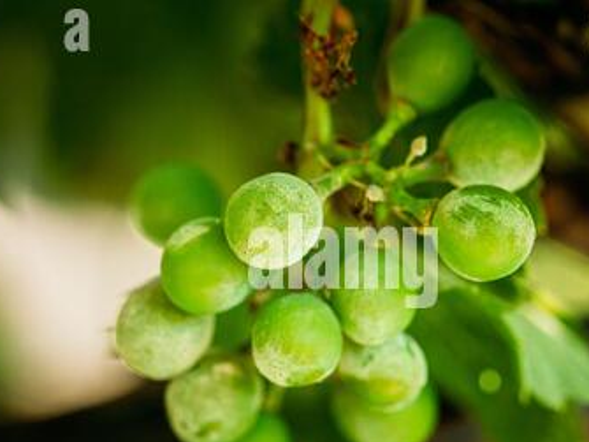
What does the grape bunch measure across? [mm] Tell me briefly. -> About 57 mm.
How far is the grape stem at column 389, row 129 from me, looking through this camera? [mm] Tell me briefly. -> It's 264 mm away.
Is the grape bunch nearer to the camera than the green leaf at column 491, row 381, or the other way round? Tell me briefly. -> I'd say the grape bunch.
